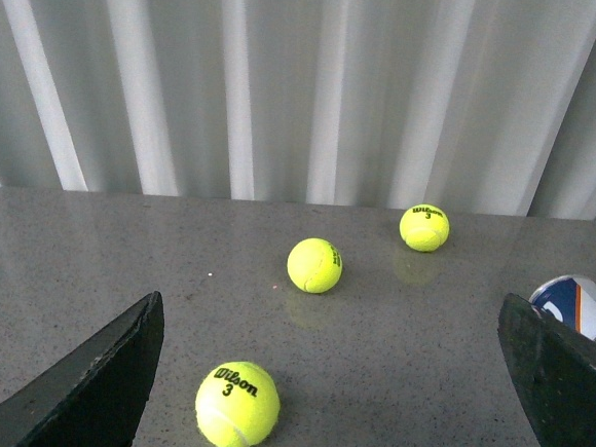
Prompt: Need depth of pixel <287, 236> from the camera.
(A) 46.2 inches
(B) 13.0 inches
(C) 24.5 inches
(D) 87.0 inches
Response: (C) 24.5 inches

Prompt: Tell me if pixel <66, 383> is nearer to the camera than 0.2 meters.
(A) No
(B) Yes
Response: (B) Yes

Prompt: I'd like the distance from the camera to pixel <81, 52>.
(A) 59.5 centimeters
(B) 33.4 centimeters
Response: (A) 59.5 centimeters

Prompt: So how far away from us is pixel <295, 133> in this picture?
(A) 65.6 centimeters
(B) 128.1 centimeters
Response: (A) 65.6 centimeters

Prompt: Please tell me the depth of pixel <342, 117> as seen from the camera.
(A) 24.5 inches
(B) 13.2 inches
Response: (A) 24.5 inches

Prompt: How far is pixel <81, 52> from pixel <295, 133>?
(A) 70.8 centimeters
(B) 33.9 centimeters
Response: (B) 33.9 centimeters

